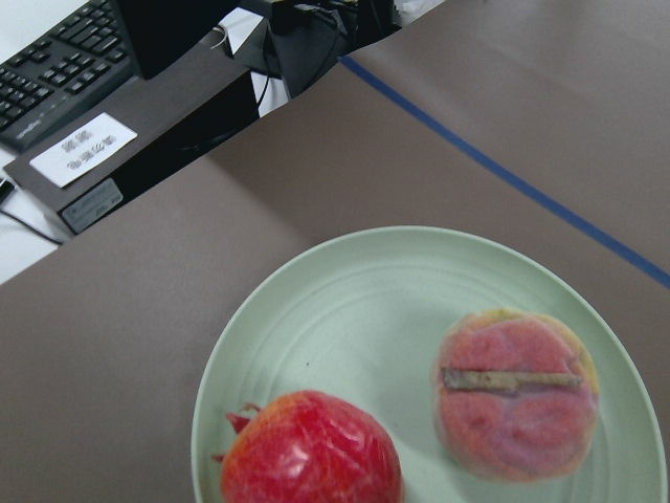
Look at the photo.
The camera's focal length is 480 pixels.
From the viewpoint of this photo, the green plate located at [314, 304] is 11.5 inches away.
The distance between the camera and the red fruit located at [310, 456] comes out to 7.3 inches.
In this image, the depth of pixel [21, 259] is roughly 17.4 inches.
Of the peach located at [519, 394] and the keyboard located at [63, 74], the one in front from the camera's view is the peach.
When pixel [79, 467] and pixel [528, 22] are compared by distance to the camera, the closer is pixel [79, 467].
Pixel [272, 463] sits 7.4 inches from the camera.
